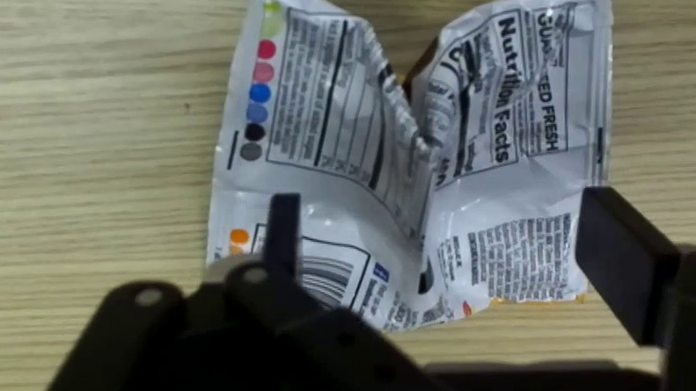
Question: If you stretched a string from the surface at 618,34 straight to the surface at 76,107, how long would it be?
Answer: About 0.167 metres

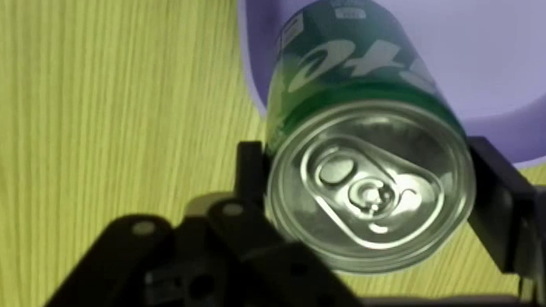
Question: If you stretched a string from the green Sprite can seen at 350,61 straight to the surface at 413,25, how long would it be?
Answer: About 0.121 metres

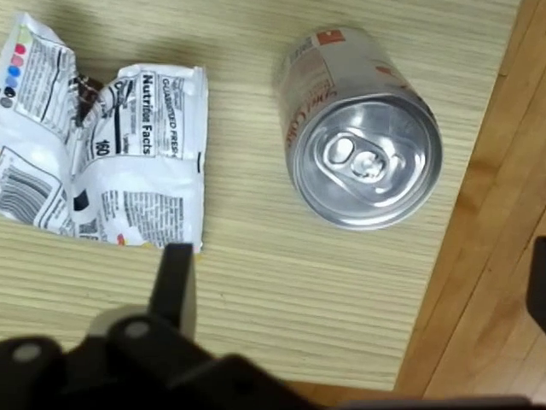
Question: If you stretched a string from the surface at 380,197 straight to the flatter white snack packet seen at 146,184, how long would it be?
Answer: About 0.133 metres

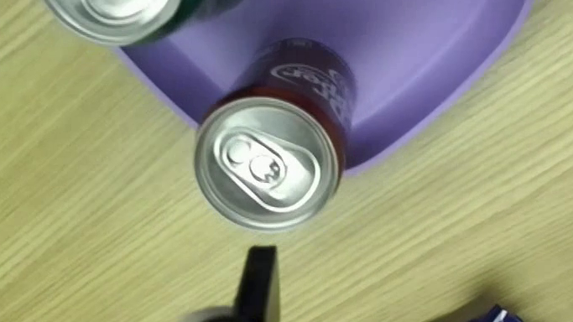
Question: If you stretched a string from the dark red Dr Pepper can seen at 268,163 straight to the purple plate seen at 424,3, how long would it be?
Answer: About 0.130 metres

